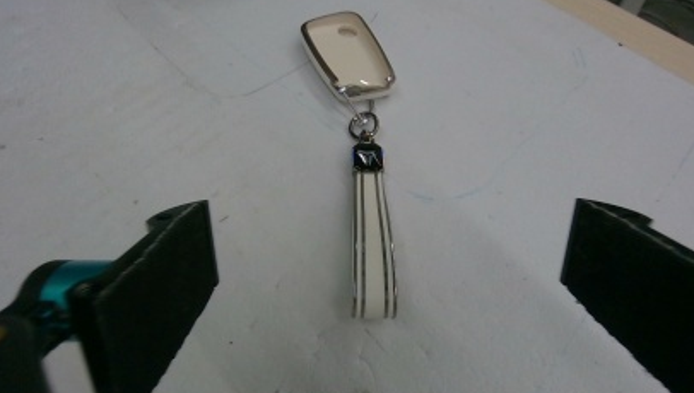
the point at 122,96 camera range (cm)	20.9
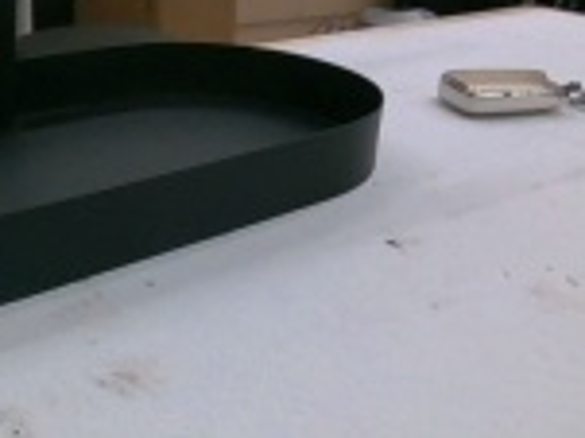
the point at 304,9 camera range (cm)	340.5
